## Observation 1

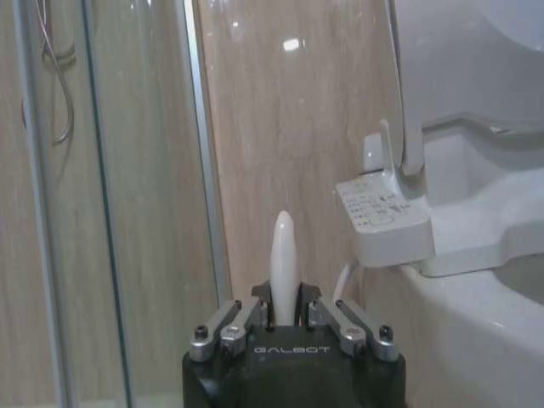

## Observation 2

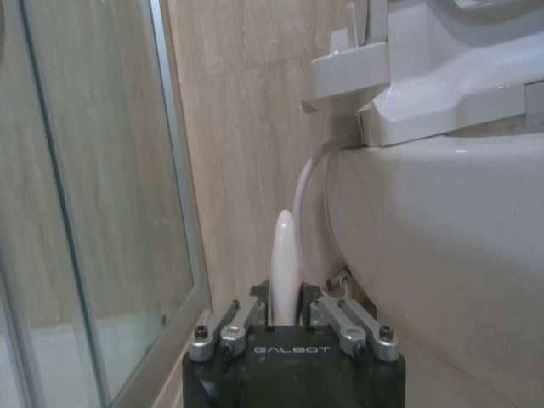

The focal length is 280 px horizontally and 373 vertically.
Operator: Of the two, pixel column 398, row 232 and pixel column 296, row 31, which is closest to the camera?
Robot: pixel column 398, row 232
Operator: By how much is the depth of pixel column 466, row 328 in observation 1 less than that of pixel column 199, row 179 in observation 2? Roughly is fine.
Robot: 16 inches
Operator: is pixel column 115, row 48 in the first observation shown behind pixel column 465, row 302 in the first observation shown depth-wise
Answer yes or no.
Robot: yes
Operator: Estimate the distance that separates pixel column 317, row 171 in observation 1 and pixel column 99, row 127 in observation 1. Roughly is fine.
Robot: 18 inches
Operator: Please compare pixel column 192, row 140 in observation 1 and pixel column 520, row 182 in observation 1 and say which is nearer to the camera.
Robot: pixel column 520, row 182 in observation 1
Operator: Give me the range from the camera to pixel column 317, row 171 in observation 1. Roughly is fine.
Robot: 26 inches
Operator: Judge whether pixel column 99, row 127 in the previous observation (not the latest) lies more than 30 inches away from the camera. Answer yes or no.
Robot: no
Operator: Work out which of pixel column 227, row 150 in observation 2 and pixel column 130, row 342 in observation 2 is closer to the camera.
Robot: pixel column 130, row 342 in observation 2
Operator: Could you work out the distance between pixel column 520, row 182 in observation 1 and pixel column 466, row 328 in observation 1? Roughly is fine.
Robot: 8 inches
